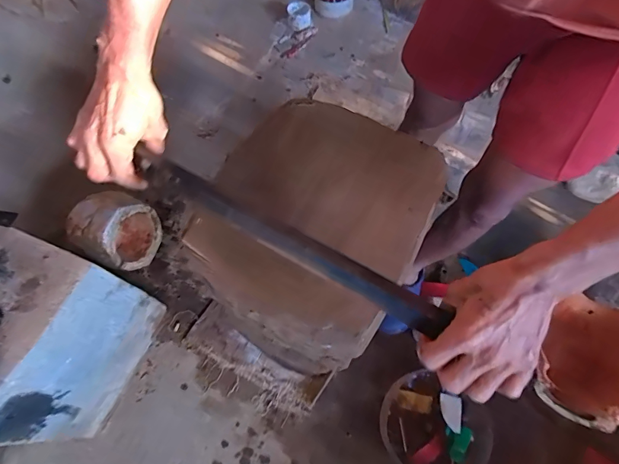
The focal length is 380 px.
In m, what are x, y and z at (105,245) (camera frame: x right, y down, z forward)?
(-0.533, 0.036, 0.993)

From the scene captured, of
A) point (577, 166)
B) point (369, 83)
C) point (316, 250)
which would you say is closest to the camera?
point (316, 250)

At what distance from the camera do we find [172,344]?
1058 millimetres

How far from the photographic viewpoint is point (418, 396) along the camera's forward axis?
0.946 m

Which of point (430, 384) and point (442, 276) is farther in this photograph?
point (442, 276)

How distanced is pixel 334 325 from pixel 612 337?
2.836ft

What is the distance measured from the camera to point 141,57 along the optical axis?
40.4cm

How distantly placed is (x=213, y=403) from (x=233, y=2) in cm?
154.9

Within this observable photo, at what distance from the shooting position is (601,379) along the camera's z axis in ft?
2.926

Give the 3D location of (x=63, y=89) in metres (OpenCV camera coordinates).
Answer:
(-1.080, -0.627, 1.663)

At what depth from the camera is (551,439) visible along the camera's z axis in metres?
0.919

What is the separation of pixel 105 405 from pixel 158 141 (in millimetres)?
806

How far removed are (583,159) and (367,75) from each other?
3.491ft

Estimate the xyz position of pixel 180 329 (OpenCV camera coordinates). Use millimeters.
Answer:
(-365, 278, 1075)

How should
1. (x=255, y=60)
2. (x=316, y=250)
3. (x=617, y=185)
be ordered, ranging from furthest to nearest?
(x=255, y=60)
(x=617, y=185)
(x=316, y=250)

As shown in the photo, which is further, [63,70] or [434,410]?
[63,70]

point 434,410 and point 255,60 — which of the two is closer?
point 434,410

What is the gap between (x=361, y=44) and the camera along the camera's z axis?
60.06 inches

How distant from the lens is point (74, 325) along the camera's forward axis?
0.754 m

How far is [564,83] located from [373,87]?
3.355ft

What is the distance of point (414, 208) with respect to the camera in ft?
1.937

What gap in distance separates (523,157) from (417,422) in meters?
0.683

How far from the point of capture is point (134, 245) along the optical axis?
115.6 centimetres
